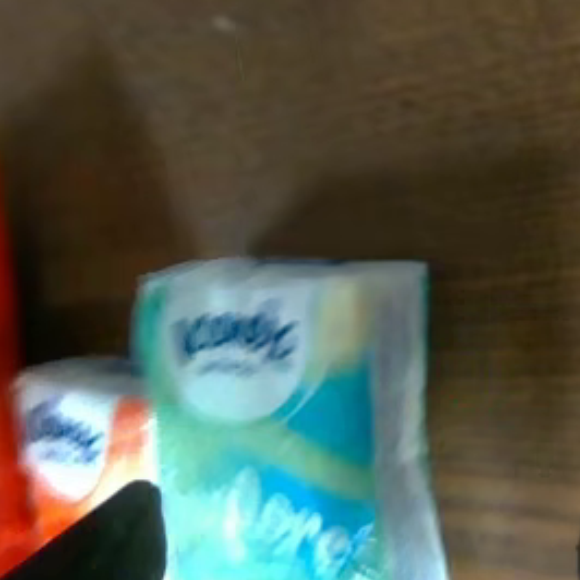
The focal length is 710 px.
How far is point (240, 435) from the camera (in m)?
0.12
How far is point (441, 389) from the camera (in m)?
0.14
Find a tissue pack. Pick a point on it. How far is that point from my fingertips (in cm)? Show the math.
Where the fingertips would meet: pixel (367, 521), depth: about 9.5 cm
Tissue pack: pixel (299, 450), depth: about 11.3 cm
Forward = object depth - fingertip depth = 11.3 - 9.5 = 1.8 cm
Right of the fingertips: about -1.1 cm
Down from the fingertips: about -0.5 cm
Distance = sqrt(forward^2 + right^2 + down^2) = sqrt(1.8^2 + (-1.1)^2 + (-0.5)^2) = 2.2 cm
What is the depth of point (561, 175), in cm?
12.3
